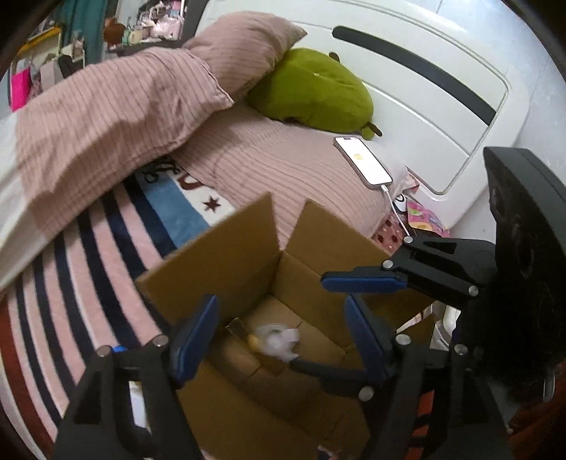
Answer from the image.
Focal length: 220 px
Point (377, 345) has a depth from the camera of 3.0 in.
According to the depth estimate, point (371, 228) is 14.3 in from the camera.
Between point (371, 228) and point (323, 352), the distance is 8.9 in.
